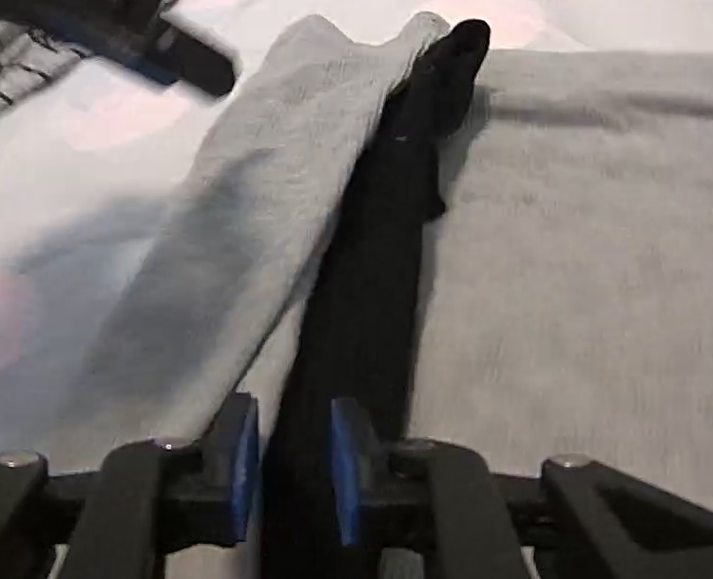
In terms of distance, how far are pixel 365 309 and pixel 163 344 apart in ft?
0.18

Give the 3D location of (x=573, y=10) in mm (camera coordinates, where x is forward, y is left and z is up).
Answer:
(335, -114, 141)

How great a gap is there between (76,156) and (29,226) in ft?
0.16

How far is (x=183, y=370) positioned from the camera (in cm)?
17.6

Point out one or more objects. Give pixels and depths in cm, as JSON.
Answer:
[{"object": "grey sleeve", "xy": [251, 190], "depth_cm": 22.0}, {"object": "grey-and-black garment", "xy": [593, 247], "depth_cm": 22.2}]

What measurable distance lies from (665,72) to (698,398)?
0.550 feet

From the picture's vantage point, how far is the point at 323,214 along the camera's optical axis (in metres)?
0.21

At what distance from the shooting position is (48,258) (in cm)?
26.4

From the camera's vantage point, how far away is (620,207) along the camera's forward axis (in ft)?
0.77

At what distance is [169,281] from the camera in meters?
0.20

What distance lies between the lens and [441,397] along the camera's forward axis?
0.19 metres

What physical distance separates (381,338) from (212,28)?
277 mm

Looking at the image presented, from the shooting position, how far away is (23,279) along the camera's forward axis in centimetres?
25.7

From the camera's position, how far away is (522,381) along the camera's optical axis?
0.632ft

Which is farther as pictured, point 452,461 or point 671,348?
point 671,348

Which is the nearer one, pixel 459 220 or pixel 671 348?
pixel 671 348

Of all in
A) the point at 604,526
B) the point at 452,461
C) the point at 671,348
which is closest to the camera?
the point at 604,526

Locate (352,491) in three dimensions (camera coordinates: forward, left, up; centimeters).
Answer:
(9.7, 0.0, -2.8)
